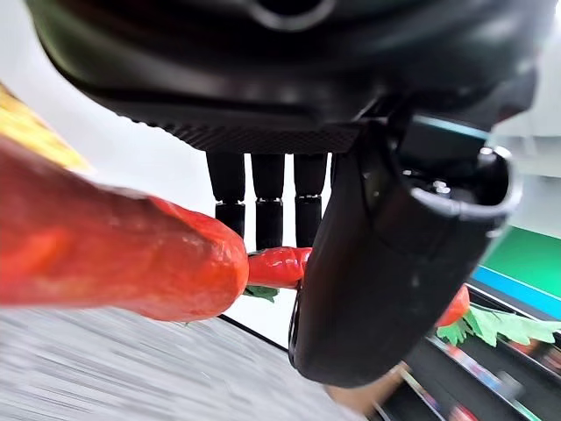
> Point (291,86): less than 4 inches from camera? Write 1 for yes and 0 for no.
1
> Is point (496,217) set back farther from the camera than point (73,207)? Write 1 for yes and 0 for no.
0
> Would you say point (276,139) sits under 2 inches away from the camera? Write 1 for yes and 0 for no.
0
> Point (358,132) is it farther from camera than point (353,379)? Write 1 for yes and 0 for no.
0
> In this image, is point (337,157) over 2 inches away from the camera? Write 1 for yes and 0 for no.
1
